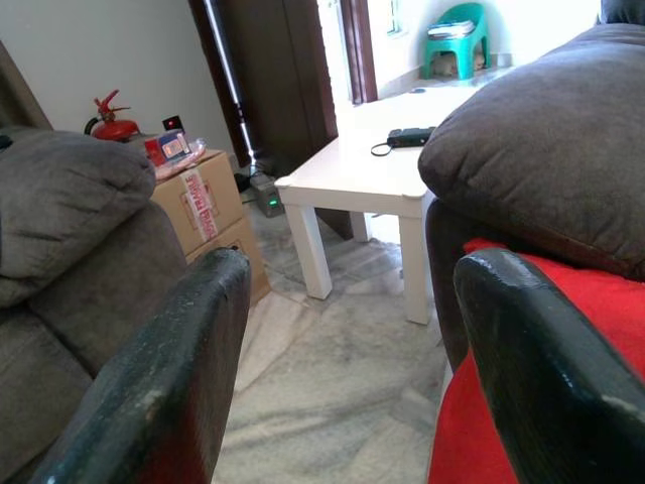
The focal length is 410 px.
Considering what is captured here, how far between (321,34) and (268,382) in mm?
842

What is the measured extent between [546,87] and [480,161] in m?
0.128

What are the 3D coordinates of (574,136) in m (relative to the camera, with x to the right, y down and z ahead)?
(0.227, -0.095, 0.364)

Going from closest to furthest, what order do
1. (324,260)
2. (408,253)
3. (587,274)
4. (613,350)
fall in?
(613,350)
(587,274)
(408,253)
(324,260)

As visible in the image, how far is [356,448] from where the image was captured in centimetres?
75.0

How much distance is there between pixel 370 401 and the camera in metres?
0.819

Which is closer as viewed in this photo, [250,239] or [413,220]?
[413,220]

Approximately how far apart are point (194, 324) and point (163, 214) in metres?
0.656

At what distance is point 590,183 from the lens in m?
0.347

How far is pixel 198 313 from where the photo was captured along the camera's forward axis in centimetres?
6.8

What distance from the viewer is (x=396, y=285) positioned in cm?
107.6

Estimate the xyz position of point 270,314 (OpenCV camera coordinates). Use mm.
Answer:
(-140, 190, 1073)

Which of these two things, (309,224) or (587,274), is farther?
(309,224)

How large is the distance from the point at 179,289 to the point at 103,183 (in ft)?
1.836

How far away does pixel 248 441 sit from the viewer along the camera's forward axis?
31.37 inches

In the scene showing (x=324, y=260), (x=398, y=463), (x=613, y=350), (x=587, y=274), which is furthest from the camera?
(x=324, y=260)

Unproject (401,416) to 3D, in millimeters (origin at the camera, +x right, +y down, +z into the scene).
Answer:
(150, 337, 783)

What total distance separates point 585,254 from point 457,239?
0.440 ft

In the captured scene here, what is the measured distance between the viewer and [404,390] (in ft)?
2.711

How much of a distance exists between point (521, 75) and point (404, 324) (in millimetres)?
622

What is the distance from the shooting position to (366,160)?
934 millimetres

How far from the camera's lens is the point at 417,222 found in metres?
0.802

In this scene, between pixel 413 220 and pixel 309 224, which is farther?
pixel 309 224
